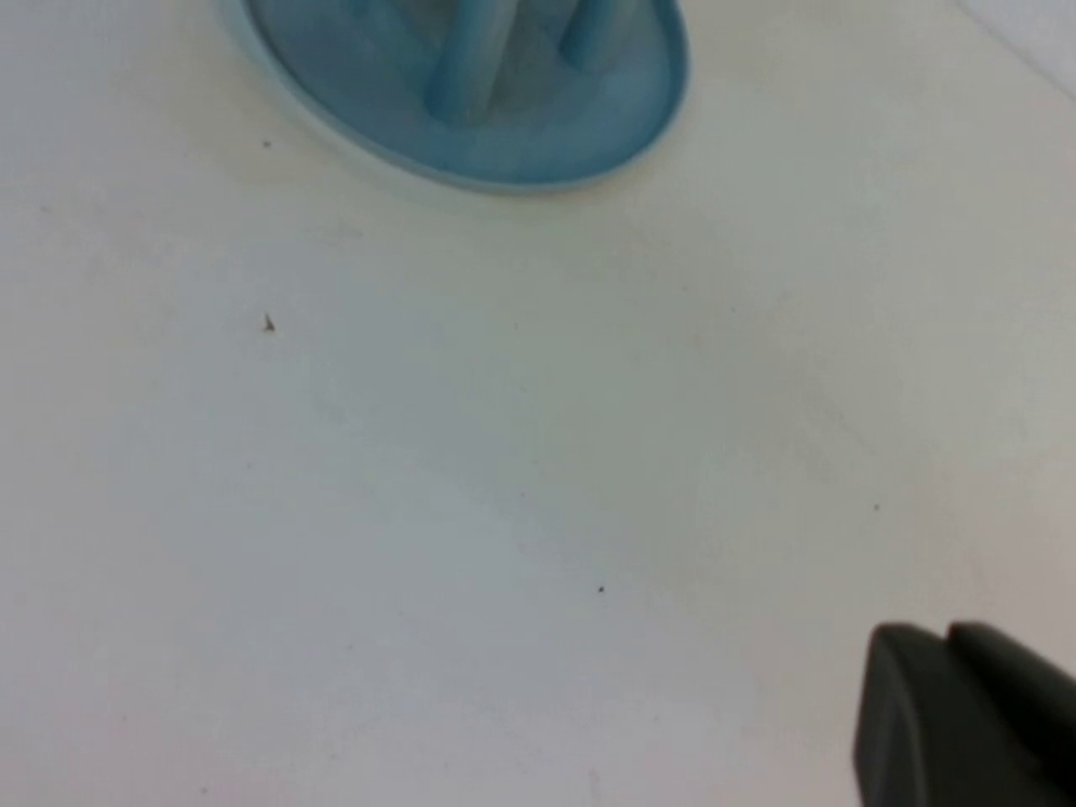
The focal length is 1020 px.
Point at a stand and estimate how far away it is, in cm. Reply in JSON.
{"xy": [505, 135], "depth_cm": 40.0}
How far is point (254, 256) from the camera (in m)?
0.346
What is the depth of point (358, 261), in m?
0.358
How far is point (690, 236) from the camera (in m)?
0.413
